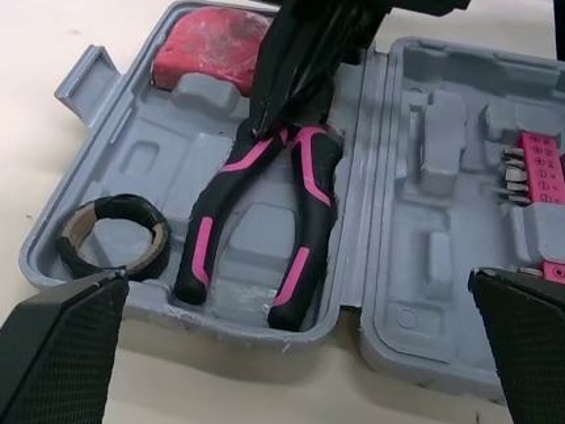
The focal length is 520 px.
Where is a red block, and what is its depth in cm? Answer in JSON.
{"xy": [214, 42], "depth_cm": 26.9}
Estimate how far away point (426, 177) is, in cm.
23.0
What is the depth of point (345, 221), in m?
0.21
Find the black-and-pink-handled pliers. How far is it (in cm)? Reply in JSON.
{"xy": [316, 150], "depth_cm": 22.5}
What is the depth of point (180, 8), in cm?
29.5
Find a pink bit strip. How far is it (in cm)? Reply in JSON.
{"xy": [292, 278], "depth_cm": 18.8}
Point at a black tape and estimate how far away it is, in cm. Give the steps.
Position in the image: (135, 209)
Endpoints: (57, 237), (169, 237)
Size in the image = 169 - 57 = 112 px
Actual size ≈ 4.3 cm
Depth = focal length × actual size / size in the image = 520 × 4.3 / 112 = 20.0 cm
